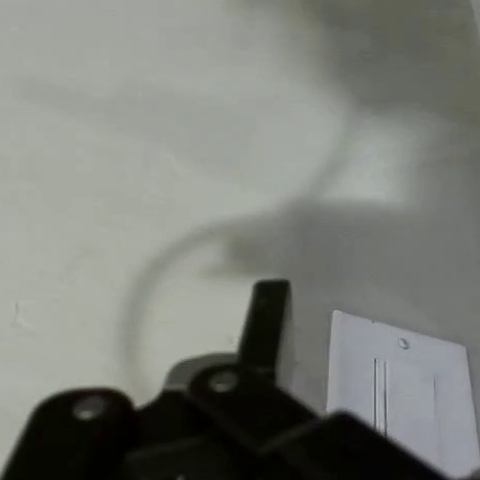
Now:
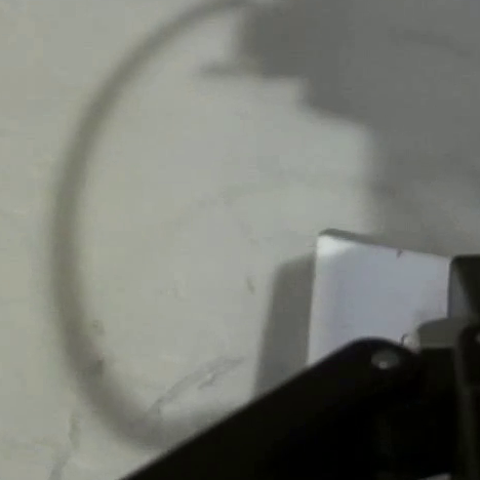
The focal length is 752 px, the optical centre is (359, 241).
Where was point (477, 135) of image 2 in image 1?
[413, 270]
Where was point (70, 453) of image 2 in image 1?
hidden
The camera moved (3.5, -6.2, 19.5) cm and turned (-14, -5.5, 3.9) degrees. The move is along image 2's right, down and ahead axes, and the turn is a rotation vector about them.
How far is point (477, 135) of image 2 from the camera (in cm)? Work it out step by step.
Match in image 1: (413, 270)
Lens distortion: small
With the camera's turn undone = (413, 270) rotated by (14, 5.5, -3.9) degrees = (484, 77)
Shift in y = 77 − 135 = -58 px
Pixels from centre = 77 − 241 = -164 px
Depth = (focal length × move down − pixels from centre × move ahead) / shift = (752 × (-6.2) − (-164) × 19.5) / (-58) = (-4662.4 − (-3198)) / (-58) = -1464.4 / (-58) = 25.2 cm
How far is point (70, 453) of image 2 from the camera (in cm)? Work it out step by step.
Match in image 1: hidden, so can't triangulate
Depth ≈ 16.4 cm
